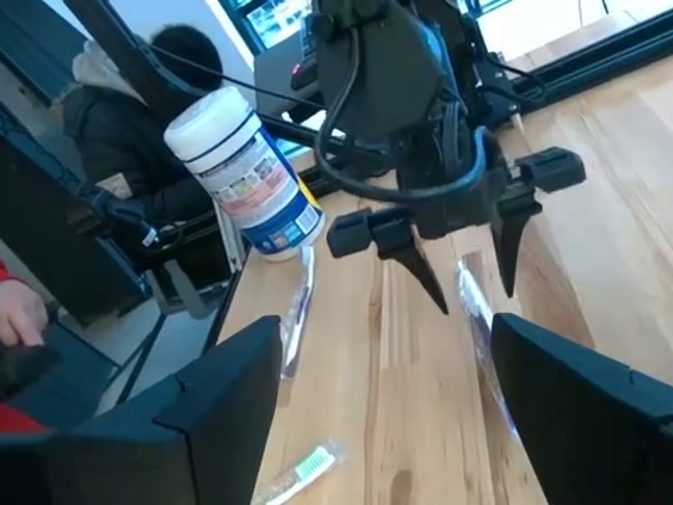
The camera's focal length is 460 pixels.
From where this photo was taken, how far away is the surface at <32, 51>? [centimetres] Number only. 241.3
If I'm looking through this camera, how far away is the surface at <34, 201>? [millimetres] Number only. 2464
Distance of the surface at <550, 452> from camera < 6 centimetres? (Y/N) N
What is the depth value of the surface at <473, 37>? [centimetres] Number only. 53.5
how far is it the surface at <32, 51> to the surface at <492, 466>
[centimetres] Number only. 296.3
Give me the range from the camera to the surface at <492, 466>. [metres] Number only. 0.300
